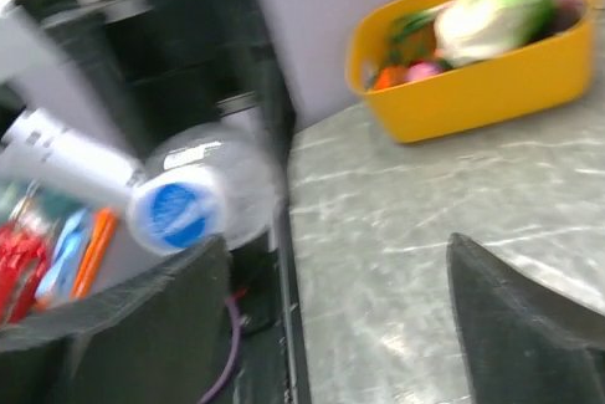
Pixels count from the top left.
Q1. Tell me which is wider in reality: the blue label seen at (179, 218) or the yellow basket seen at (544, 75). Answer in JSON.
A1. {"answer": "yellow basket"}

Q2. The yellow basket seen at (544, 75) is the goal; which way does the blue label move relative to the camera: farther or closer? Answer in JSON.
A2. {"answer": "farther"}

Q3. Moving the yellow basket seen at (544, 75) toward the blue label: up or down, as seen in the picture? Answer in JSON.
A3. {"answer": "down"}

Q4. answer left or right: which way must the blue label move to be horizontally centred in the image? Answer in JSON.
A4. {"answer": "right"}

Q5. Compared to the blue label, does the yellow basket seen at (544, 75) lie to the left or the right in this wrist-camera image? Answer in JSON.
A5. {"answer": "right"}

